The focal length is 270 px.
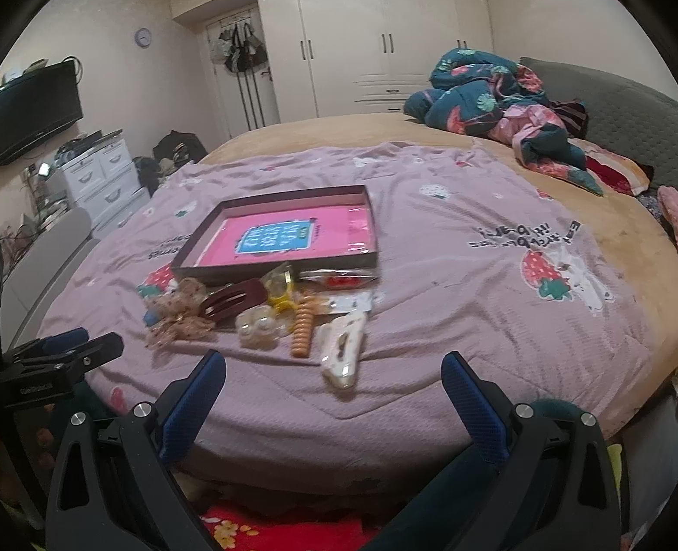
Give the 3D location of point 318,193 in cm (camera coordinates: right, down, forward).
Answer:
(-3.9, -15.9, 50.1)

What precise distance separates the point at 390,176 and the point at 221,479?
654 mm

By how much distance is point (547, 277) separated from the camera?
0.942 feet

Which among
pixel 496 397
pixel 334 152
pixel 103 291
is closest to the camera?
pixel 496 397

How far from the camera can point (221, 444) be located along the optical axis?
0.20 m

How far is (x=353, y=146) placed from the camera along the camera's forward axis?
883 millimetres

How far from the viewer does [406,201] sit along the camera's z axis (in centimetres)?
47.4

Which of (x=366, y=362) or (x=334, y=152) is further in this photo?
(x=334, y=152)

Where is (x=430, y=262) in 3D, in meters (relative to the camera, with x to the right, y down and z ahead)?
(0.124, -0.018, 0.346)

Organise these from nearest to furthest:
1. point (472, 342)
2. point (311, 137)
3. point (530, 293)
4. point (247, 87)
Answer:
point (472, 342) < point (530, 293) < point (311, 137) < point (247, 87)

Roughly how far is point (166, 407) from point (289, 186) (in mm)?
574

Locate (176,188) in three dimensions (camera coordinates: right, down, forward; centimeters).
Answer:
(-53.2, -29.0, 72.6)

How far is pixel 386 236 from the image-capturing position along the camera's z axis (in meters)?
0.40

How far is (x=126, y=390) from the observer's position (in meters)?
0.23

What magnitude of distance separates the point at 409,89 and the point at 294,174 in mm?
2413

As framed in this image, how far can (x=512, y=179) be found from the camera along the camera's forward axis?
0.53 meters

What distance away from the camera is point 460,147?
2.671ft

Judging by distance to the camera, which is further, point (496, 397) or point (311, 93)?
point (311, 93)

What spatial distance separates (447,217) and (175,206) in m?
0.65

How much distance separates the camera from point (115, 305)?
0.34m

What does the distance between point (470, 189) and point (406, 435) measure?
48.7cm

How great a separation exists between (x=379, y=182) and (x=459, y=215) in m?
0.20
